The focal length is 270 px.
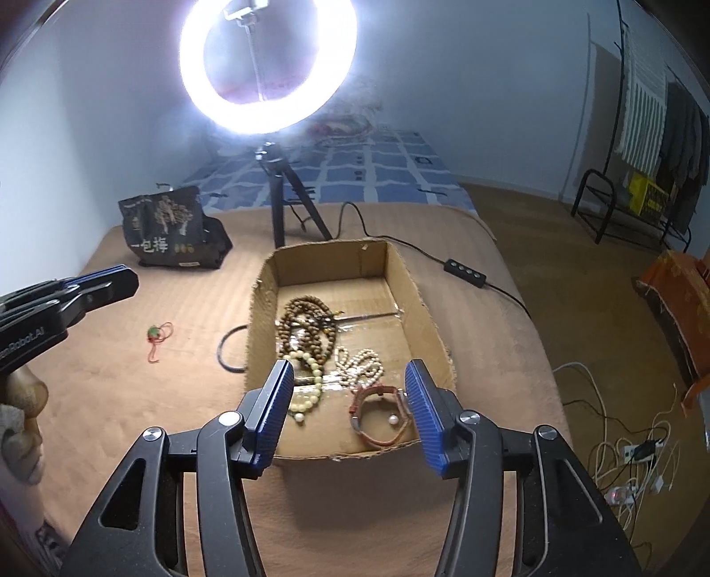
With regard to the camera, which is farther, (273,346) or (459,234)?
(459,234)

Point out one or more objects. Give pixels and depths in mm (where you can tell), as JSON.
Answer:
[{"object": "reddish leather-strap watch", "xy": [377, 415], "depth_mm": 245}, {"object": "bright ring light", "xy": [269, 67]}, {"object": "small white pearl bracelet", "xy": [362, 366]}, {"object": "pale yellow-green bead strand", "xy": [311, 377]}, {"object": "thin red cord", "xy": [156, 335]}, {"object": "shallow brown cardboard tray", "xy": [402, 275], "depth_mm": 327}]

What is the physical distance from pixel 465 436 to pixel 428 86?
1646 millimetres

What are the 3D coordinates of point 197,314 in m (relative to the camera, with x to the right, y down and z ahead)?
(-0.221, 0.029, 0.353)

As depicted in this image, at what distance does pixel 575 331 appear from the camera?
693 mm

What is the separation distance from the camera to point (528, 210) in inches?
51.21

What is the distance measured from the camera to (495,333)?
318 millimetres

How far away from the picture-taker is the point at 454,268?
39.6 centimetres

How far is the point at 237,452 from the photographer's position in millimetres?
63

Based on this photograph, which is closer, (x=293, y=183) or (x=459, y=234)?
(x=293, y=183)

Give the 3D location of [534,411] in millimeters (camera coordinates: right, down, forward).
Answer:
(209, 132, 238)

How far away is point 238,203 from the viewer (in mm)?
625

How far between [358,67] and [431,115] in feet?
1.610

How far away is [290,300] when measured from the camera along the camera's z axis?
13.67 inches

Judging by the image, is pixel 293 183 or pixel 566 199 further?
pixel 566 199

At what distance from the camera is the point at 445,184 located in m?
0.701

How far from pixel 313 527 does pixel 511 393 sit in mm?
248

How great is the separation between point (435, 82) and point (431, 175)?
89.9 centimetres
